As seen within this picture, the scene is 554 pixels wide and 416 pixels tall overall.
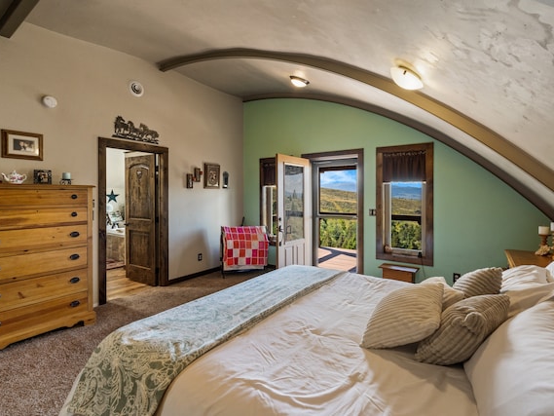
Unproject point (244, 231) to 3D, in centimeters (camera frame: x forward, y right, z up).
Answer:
(487, -53, -38)

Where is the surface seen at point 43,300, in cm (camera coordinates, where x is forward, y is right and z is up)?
(270, -213, -84)

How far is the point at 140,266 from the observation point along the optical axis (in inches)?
177

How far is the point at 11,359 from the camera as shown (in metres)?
2.35

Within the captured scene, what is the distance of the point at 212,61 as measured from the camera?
3845 millimetres

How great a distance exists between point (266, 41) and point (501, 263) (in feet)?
11.7

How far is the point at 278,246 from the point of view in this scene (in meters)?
4.15

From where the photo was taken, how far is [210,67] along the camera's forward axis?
4.09 m

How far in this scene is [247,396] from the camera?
100 cm

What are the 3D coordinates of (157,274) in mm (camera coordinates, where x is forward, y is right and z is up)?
(4296, -1731, -953)

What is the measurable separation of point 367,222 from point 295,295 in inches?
106

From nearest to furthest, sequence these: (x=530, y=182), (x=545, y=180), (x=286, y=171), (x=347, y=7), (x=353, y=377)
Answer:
(x=353, y=377) < (x=347, y=7) < (x=545, y=180) < (x=530, y=182) < (x=286, y=171)

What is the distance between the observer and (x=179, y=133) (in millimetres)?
4435

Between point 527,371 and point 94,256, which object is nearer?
point 527,371

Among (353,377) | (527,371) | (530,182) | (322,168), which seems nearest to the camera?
(527,371)

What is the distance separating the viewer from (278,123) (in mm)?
5137

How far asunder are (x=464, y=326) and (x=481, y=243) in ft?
10.1

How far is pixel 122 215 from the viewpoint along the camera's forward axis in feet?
22.7

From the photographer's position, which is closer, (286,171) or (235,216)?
(286,171)

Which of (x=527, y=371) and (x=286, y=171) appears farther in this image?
(x=286, y=171)

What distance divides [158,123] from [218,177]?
4.29 ft

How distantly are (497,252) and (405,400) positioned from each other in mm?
3375

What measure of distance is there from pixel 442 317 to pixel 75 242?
3158 millimetres
